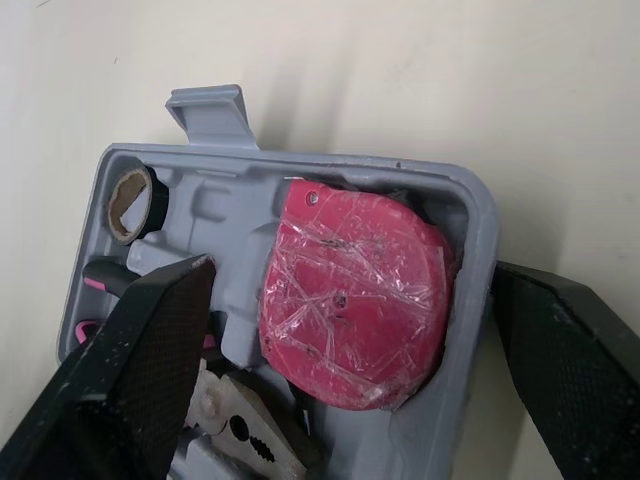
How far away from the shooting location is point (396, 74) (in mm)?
123

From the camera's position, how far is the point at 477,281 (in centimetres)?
8.2

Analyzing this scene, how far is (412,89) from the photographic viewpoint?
11.8cm

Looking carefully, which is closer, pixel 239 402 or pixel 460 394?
pixel 460 394

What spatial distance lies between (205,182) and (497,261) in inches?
4.29

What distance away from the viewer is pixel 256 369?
0.13 meters

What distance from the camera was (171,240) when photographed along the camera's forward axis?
0.16 m

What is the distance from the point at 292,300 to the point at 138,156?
0.12m

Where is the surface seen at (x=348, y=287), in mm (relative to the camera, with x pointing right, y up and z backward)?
(7, -11, -96)

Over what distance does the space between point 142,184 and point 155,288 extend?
0.12m

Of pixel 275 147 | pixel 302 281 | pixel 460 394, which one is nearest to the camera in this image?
pixel 460 394

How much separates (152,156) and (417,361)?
0.14m

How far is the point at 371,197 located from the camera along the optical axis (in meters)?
0.10

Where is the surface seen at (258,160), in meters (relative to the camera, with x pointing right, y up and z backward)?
(-0.020, 0.026, -0.124)

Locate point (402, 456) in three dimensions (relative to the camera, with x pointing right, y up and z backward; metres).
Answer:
(0.019, -0.051, -0.093)

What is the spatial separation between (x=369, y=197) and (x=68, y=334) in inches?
6.79

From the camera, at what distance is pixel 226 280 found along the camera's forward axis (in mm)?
136

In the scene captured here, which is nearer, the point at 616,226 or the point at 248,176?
the point at 616,226

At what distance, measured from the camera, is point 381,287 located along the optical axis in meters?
0.09

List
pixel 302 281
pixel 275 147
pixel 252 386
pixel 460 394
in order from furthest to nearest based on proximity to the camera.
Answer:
1. pixel 275 147
2. pixel 252 386
3. pixel 302 281
4. pixel 460 394

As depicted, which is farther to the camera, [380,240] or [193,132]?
[193,132]

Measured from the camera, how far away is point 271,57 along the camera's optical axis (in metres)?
0.16
